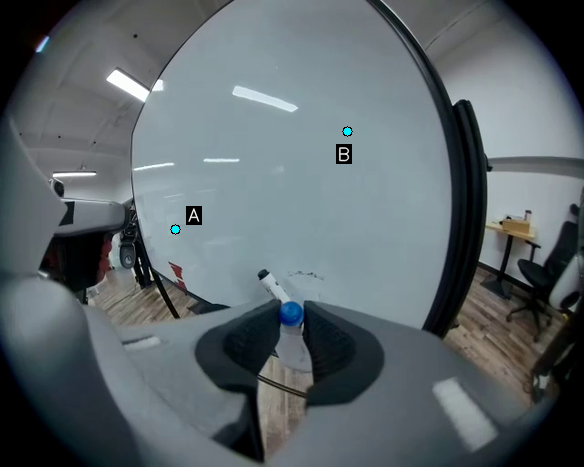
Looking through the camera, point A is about 31.7 cm away.
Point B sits 11.9 cm from the camera.
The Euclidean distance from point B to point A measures 44.2 cm.
